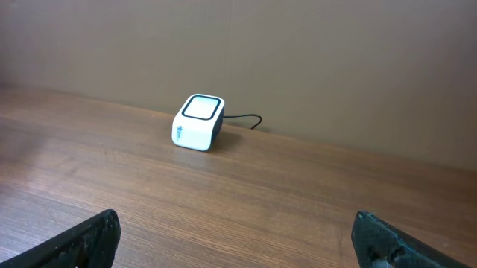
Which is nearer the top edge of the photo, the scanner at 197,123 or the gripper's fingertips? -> the scanner at 197,123
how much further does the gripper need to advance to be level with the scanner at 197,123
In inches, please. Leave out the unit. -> 15.6
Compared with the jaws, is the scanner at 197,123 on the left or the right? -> left
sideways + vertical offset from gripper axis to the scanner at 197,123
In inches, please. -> left 3.3; down 4.7
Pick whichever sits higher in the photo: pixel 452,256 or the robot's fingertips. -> the robot's fingertips
